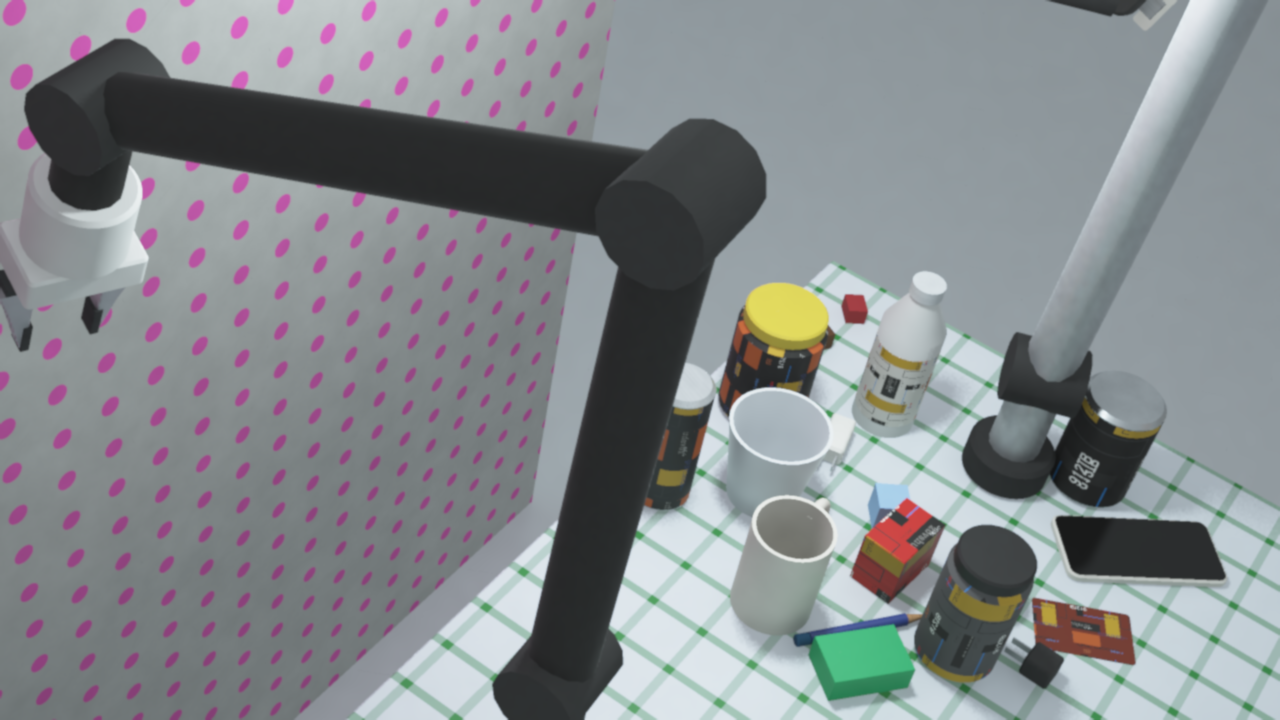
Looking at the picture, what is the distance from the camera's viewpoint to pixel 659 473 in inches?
56.63

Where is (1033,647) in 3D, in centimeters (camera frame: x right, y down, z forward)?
(32.2, 23.5, 140.1)

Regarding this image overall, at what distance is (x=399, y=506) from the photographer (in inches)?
76.63

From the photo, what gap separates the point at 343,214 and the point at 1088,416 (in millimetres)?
682

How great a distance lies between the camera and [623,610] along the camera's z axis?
139.0cm

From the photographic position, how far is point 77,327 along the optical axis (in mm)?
1292

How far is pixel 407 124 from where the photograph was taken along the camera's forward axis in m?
0.895

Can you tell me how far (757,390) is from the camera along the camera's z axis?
1476mm

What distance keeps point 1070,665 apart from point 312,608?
2.812 feet

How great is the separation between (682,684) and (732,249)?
4.830 feet

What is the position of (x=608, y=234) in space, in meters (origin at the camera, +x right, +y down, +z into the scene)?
(-0.015, -0.060, 0.823)

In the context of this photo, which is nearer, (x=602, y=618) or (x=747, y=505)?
(x=602, y=618)

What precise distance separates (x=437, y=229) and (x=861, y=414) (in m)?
0.456

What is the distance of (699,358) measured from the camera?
8.372ft

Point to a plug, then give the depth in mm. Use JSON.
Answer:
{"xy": [1037, 662], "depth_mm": 1389}

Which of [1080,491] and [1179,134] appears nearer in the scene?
[1179,134]

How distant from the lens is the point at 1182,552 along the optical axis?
1.523 m

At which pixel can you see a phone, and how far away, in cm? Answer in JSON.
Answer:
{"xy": [1137, 551], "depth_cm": 151.6}

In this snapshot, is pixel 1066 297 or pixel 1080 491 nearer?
pixel 1066 297
